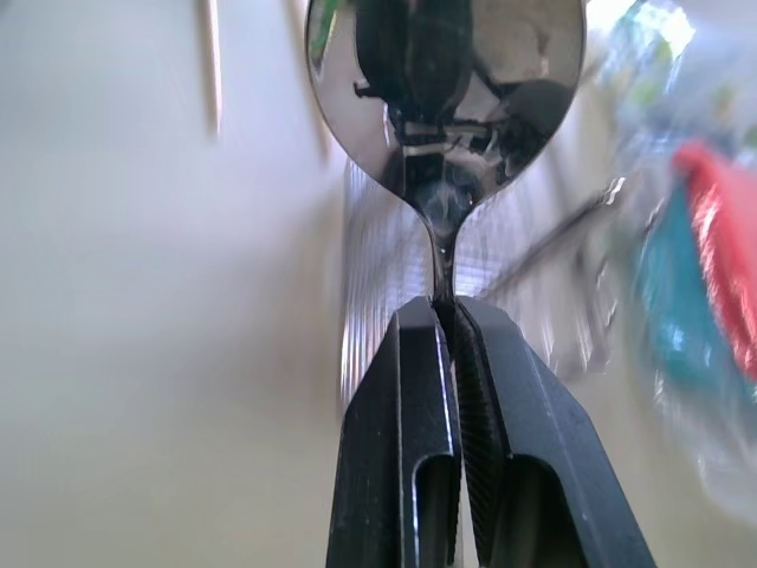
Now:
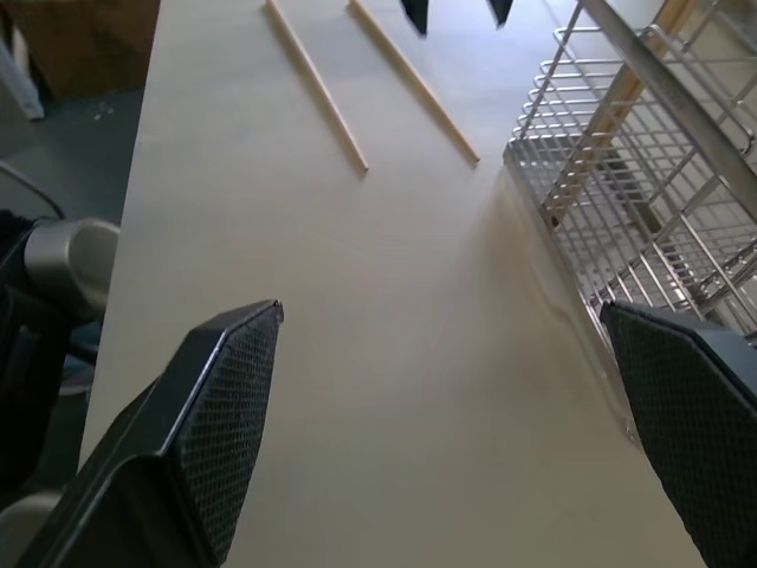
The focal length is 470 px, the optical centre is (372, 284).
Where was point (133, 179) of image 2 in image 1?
out of view
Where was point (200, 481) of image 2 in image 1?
on the gripper
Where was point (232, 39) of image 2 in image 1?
out of view
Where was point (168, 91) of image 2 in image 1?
out of view
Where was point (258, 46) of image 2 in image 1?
out of view
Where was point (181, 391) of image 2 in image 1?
on the gripper
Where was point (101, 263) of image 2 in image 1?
out of view
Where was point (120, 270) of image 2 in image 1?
out of view
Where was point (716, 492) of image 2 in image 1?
on the gripper
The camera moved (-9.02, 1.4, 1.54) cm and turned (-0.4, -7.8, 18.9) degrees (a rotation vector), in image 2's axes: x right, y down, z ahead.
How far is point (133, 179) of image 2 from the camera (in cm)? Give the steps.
Same point in image 1: out of view, so can't triangulate
Depth ≈ 31.6 cm
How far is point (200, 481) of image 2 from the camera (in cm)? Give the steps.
Same point in image 1: it moves with the camera, so can't triangulate
Depth ≈ 6.1 cm
